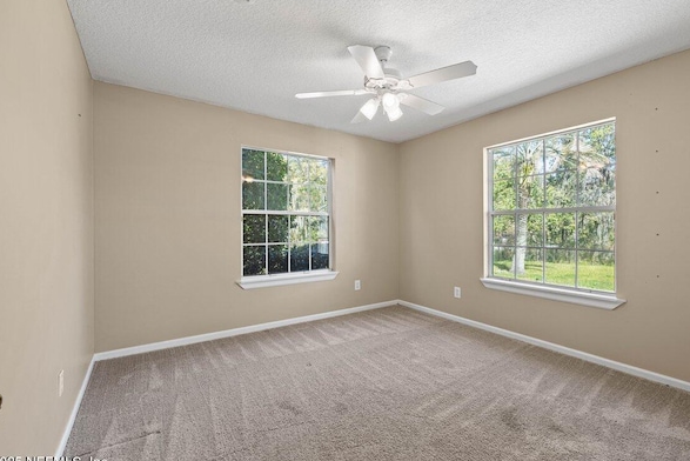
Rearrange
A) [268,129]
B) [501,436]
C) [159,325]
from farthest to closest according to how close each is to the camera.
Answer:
[268,129], [159,325], [501,436]

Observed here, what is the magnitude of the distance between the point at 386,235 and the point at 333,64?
8.97 feet

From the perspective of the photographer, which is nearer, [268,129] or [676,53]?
[676,53]

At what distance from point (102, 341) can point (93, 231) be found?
0.99 metres

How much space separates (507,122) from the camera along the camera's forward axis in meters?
3.41

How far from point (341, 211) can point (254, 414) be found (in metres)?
2.75

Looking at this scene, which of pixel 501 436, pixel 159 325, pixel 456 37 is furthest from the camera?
pixel 159 325

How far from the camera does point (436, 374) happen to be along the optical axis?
257 centimetres

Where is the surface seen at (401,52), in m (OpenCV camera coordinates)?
(0.42, -1.32, 2.39)

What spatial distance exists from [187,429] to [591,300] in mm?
3217

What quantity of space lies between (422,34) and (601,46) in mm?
1306

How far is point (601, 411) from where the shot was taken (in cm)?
201

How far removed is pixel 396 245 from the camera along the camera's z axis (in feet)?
16.1

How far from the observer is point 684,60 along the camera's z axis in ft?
7.41

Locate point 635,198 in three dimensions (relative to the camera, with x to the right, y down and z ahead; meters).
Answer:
(2.32, -0.26, 2.50)

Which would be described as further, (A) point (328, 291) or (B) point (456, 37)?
(A) point (328, 291)

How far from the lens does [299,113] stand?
12.0ft

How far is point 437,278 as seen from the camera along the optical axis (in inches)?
167

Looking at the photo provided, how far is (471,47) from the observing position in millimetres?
2329

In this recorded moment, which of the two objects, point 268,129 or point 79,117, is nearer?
point 79,117

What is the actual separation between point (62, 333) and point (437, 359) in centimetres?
268

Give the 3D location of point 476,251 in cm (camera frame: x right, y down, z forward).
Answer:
(155, 24, 373)

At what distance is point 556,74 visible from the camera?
2694mm
